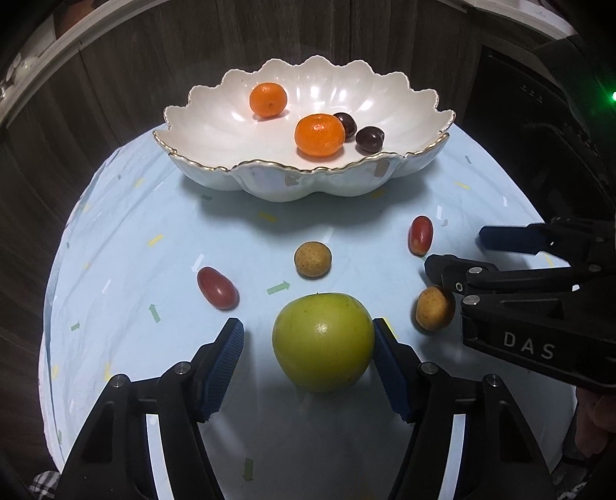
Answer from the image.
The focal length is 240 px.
Input: Estimate the green apple at (323, 334)'s real width, not how big it looks in the image. In cm, please. Leave out the unit.
Output: 4.4
Input: Camera distance of the yellow-brown small fruit at (435, 311)? In cm, please. Leave out the unit.
Output: 11.4
Input: Camera-to-green apple at (323, 334) range? In cm, please. Leave out the unit.
Output: 8.8
Input: the mandarin at (319, 134) or the white bowl at (221, 144) nearer to camera
Output: mandarin
